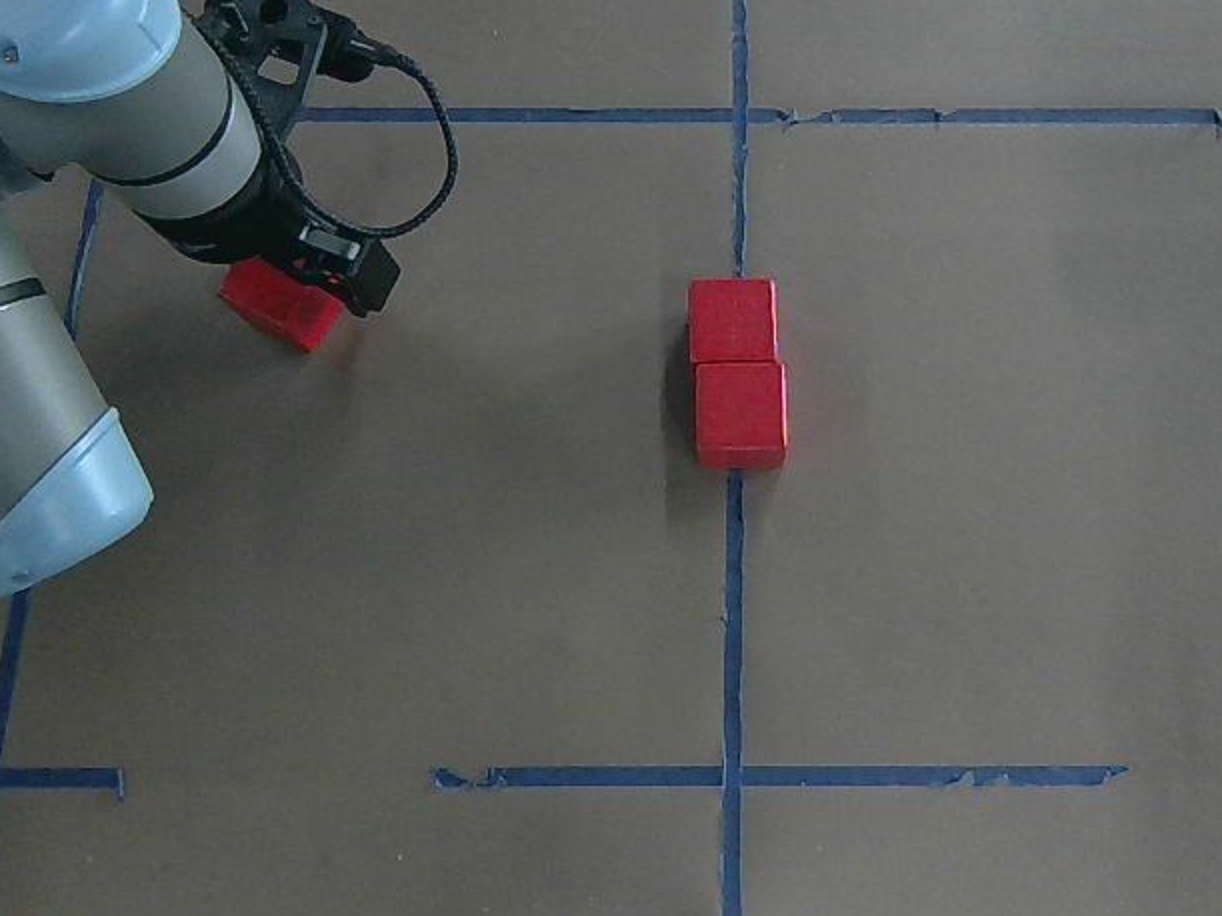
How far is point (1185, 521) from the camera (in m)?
0.810
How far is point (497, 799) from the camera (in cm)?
75.1
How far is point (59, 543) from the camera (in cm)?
54.6
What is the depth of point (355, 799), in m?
0.750
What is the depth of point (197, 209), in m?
0.646
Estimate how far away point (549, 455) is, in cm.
81.7
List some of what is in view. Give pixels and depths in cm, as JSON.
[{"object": "red block from side", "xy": [741, 407], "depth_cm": 77.9}, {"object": "red block", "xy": [731, 317], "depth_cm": 79.4}]
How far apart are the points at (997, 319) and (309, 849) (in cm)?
48.6
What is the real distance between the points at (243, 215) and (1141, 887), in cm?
57.3
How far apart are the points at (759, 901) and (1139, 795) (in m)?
0.212
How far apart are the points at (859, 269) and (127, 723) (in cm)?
48.5
